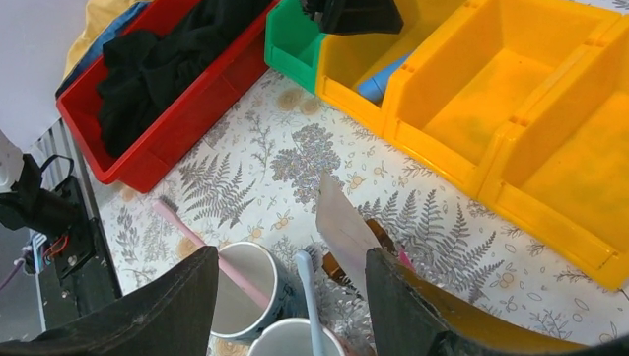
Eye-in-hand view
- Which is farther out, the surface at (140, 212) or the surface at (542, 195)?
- The surface at (140, 212).
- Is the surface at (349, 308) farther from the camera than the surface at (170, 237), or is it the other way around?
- The surface at (170, 237).
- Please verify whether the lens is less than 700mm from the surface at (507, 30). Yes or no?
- Yes.
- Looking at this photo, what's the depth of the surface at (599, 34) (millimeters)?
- 360mm.
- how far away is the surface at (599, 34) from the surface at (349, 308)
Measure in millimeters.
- 315mm.
